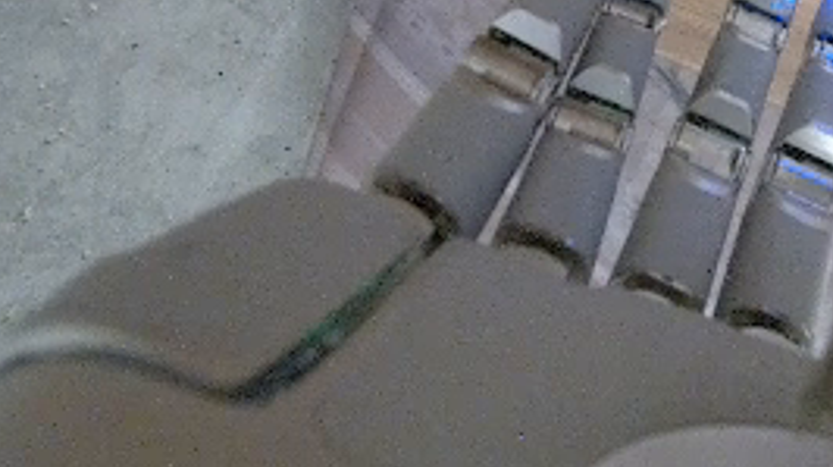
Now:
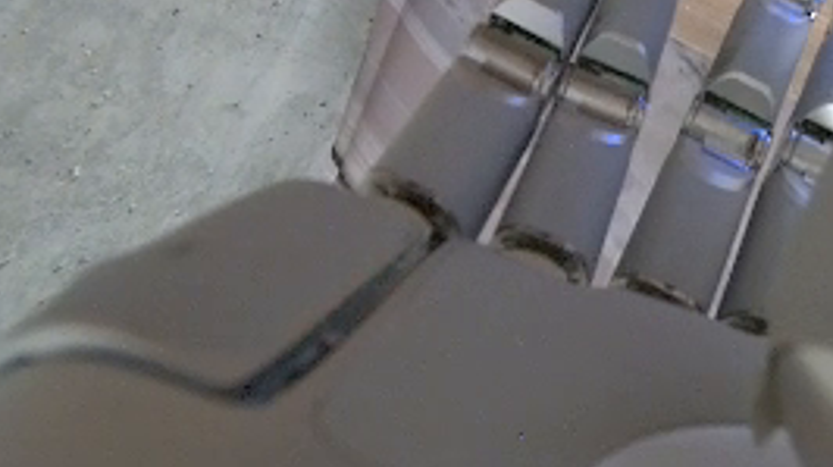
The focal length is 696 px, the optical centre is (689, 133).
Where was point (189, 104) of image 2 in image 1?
[147, 144]
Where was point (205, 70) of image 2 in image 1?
[164, 108]
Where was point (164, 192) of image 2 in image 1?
[120, 238]
